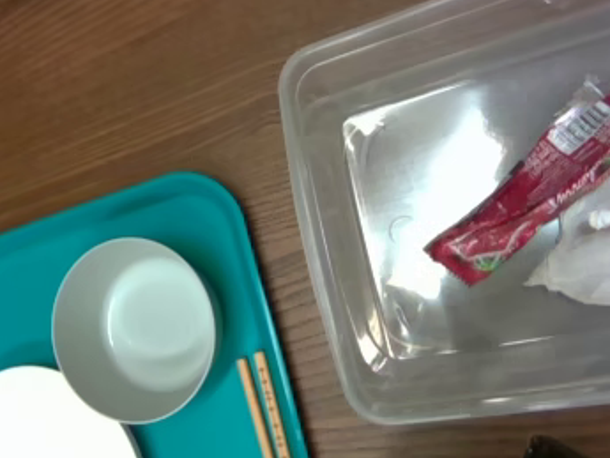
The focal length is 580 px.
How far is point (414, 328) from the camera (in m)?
0.359
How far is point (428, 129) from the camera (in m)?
0.356
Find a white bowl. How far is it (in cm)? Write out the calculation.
Pixel: (131, 317)
Edge pixels: (135, 239), (135, 423)
Span in the image = 423 - 239 = 184 px
Physical span ≈ 12.3 cm
Depth = focal length · physical span / span in the image = 580 · 12.3 / 184 = 38.8 cm
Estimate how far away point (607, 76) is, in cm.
32.2
